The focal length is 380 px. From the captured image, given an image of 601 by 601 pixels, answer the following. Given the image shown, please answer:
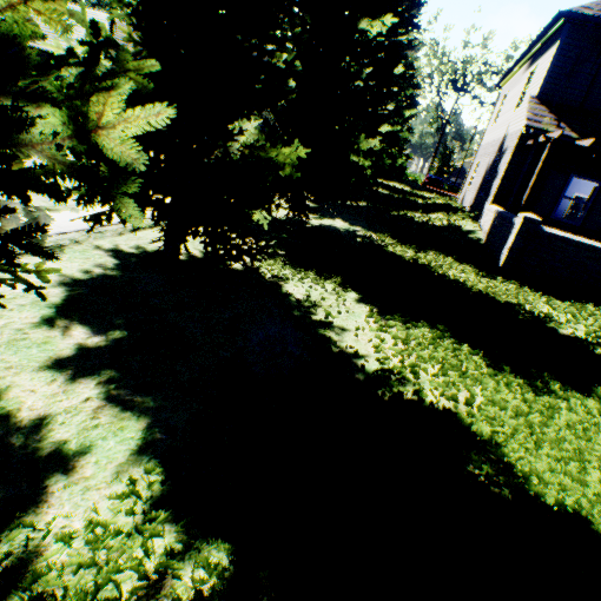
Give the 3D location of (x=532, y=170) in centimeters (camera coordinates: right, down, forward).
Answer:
(815, -460, 1255)

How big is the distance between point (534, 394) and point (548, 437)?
0.92m

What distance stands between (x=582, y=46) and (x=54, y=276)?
15654 millimetres

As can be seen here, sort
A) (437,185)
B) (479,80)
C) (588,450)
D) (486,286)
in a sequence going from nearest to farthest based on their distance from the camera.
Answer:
(588,450)
(486,286)
(437,185)
(479,80)

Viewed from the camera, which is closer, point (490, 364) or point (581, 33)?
point (490, 364)

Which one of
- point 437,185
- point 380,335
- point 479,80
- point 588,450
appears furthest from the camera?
point 479,80

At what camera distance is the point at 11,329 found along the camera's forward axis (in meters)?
4.36

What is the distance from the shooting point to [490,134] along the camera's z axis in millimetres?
18460

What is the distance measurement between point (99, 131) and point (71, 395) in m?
2.66

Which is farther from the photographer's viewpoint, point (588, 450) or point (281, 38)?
point (281, 38)

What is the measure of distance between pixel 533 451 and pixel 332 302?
398 cm

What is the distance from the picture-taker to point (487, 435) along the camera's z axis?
369 centimetres

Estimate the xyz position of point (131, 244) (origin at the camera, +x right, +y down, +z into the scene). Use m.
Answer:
(-3.25, -1.12, 7.41)

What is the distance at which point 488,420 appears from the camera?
395 centimetres

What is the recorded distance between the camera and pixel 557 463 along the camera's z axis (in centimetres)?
342

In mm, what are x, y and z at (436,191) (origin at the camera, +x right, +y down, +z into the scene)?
(10064, -8089, 26735)

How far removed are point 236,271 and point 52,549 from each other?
17.7 ft

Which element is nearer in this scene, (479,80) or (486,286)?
(486,286)

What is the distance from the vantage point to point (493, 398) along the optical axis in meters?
4.32

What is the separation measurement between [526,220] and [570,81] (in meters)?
6.76

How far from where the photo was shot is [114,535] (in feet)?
8.66

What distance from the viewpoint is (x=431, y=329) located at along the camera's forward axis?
6.08 meters

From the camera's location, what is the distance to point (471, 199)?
57.3 feet
